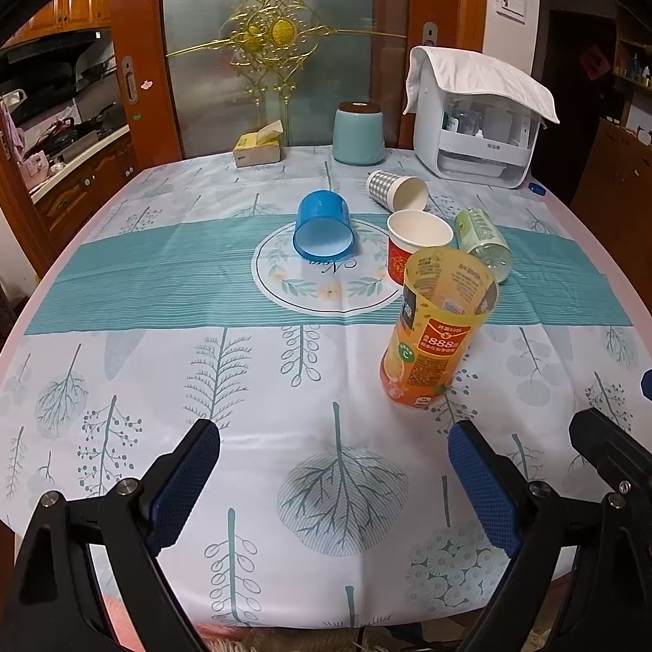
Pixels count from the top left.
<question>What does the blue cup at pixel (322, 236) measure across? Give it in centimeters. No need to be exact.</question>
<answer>Roughly 6cm.</answer>
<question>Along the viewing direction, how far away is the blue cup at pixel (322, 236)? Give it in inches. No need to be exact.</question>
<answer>Roughly 14in.</answer>
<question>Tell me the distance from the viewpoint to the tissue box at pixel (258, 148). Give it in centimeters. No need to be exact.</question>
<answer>Roughly 55cm.</answer>
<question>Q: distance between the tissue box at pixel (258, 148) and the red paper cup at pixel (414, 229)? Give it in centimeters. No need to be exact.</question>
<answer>Roughly 45cm.</answer>
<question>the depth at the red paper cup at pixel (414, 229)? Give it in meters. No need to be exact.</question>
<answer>Roughly 0.30m.</answer>
